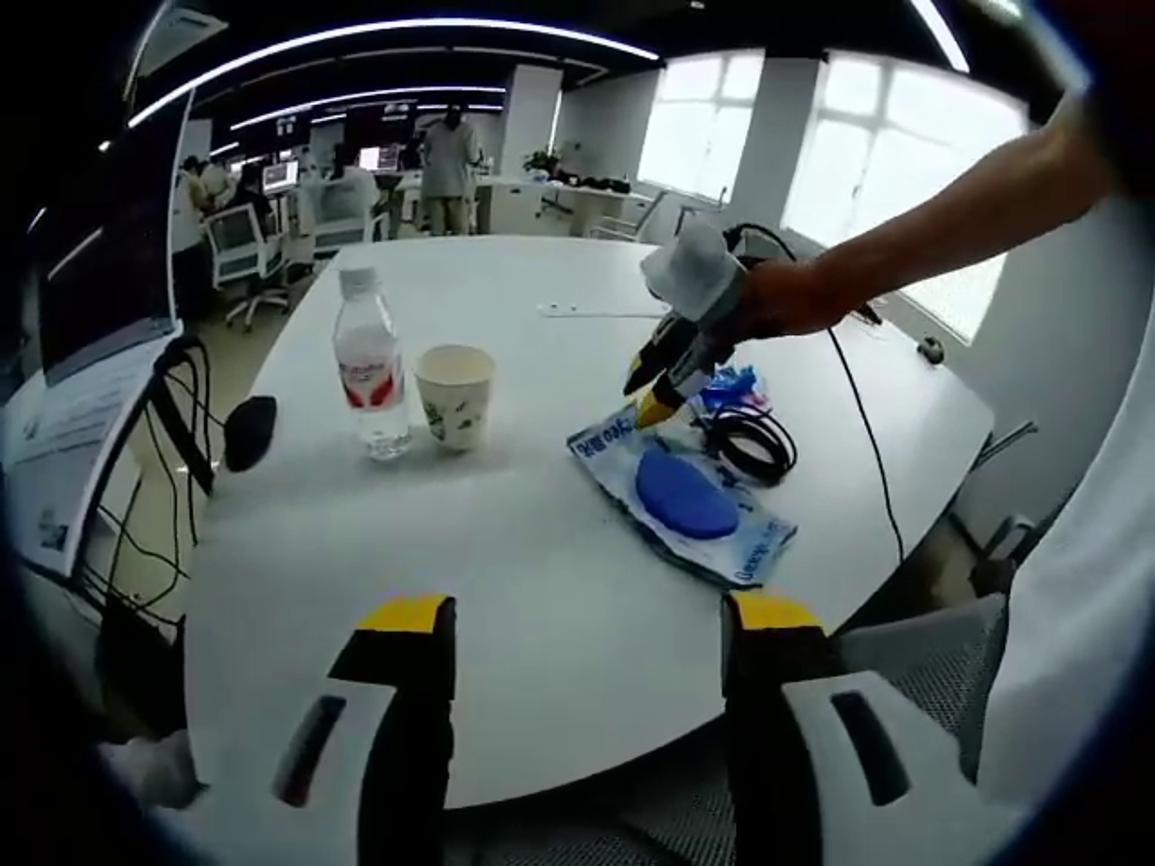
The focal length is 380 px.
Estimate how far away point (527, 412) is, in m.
0.404
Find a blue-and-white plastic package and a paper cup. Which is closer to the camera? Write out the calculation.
Blue-and-white plastic package: at (735, 560), depth ~ 28.7 cm
Paper cup: at (466, 370), depth ~ 32.2 cm
Compare the depths: 28.7 < 32.2
Closer to the camera: blue-and-white plastic package
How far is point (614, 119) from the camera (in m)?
4.158
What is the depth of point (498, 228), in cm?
290.8
